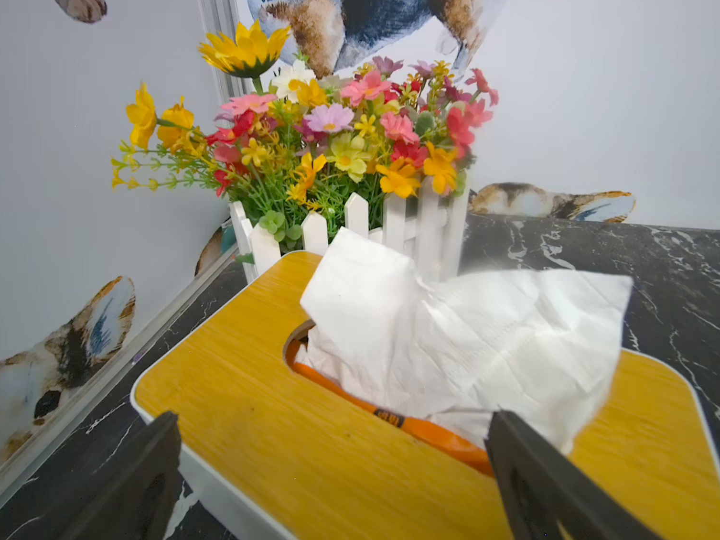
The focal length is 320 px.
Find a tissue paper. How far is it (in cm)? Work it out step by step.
Location: (468, 346)
Edge pixels: (444, 426), (469, 274)
Size in the image = √((469 - 444)² + (426 - 274)²) = 154 px
Physical size ≈ 5.2 cm
Distance from the camera = focal length × physical size / size in the image = 320 × 5.2 / 154 = 10.8 cm
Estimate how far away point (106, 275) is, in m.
0.317
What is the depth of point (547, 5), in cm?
36.2
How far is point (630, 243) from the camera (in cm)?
37.3
